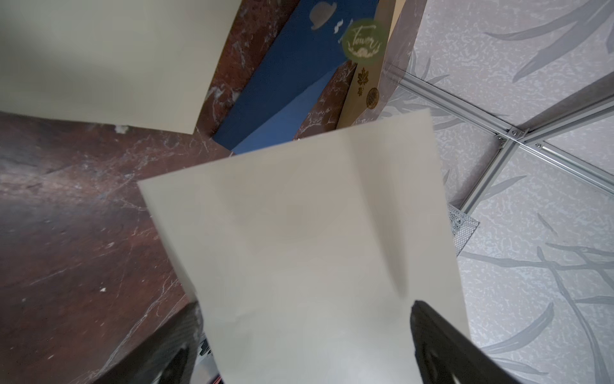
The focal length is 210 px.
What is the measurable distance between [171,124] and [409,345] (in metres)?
0.172

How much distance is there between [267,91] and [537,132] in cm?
75.4

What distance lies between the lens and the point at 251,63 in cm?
14.8

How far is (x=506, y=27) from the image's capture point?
423 millimetres

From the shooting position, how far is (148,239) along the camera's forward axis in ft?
0.519

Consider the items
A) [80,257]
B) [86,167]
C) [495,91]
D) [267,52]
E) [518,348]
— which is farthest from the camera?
[518,348]

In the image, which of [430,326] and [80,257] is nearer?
[430,326]

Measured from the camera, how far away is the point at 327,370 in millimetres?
112

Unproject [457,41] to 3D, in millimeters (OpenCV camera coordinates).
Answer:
(362, -334, 512)

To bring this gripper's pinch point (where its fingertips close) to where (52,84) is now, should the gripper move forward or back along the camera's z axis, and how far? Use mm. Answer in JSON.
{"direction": "back", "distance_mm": 17}

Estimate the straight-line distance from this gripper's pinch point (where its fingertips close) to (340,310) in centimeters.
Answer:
1.9

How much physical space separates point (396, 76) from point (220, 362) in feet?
2.164

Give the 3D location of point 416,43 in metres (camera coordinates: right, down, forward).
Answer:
(0.305, -0.378, 0.589)

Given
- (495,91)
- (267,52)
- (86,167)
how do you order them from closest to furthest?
(86,167), (267,52), (495,91)

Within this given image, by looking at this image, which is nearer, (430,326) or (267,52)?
(430,326)

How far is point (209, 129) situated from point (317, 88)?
0.141m

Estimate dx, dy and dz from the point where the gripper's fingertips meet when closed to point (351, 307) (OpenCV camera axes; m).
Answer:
(0.022, 0.002, 0.009)

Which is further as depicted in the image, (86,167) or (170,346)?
(86,167)

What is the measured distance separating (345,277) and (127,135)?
126mm

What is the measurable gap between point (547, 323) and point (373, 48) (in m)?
0.907

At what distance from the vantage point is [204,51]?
11.7 cm

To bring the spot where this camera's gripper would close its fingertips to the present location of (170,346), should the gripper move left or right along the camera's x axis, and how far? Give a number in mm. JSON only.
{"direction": "left", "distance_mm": 47}

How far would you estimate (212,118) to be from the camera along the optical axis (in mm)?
147

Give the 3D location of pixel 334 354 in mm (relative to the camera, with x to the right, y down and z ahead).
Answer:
(15, 78, 110)

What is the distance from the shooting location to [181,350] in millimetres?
82

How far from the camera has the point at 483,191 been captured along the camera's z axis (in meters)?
0.646

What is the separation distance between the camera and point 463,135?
689mm
